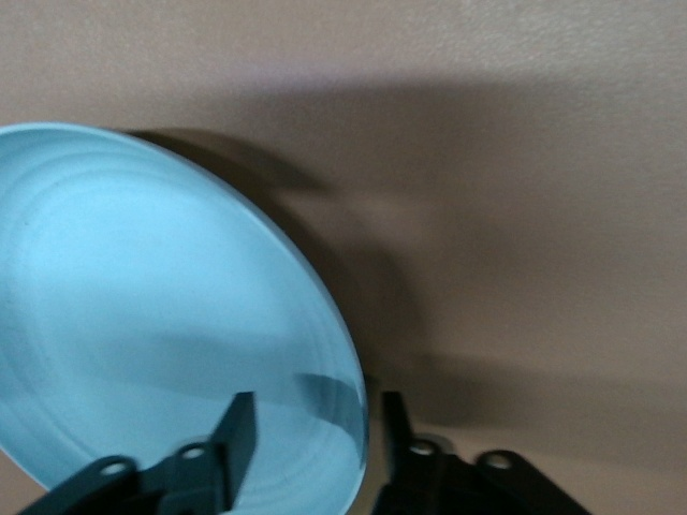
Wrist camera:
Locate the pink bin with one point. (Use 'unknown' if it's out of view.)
unknown
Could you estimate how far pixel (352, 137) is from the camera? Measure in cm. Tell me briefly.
Estimated at 12.7 cm.
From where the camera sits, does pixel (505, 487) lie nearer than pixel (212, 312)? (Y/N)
Y
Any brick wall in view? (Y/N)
N
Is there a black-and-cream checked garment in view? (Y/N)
N
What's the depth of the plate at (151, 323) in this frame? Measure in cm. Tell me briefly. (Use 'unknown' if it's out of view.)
Estimated at 17.6 cm.
